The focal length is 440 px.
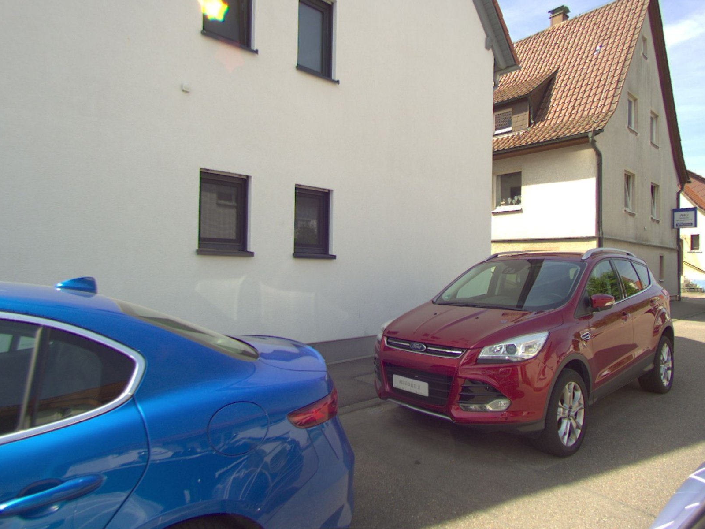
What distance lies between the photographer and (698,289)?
76.7ft

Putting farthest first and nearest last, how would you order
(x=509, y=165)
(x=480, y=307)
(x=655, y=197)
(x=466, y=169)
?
(x=655, y=197), (x=509, y=165), (x=466, y=169), (x=480, y=307)

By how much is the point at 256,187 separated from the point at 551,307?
12.4ft

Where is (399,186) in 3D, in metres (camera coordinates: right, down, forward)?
(0.80, -1.28, 7.46)

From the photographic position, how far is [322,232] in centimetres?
662

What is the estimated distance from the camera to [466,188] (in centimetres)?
871

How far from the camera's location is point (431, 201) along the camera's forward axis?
8035 mm

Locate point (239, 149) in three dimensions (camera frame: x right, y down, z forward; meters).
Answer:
(-1.45, -1.40, 5.54)

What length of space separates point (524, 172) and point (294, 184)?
425 inches

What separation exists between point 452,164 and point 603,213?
6.89 m

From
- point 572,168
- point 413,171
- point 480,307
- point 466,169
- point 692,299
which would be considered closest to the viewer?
point 480,307

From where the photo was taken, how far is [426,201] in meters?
7.92

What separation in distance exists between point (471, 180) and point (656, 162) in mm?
11880

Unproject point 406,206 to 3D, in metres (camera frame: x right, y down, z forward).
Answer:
(0.92, -0.98, 7.59)

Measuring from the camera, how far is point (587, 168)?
1304 centimetres

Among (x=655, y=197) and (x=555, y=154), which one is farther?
(x=655, y=197)

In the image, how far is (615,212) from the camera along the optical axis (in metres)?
13.7

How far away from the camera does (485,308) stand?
4.07m

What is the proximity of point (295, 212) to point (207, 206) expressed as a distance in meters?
1.29

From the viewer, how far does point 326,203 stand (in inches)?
258

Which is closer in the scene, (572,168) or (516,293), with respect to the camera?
(516,293)

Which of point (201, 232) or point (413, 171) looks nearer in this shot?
point (201, 232)

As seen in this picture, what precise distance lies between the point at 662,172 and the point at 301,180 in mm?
16812
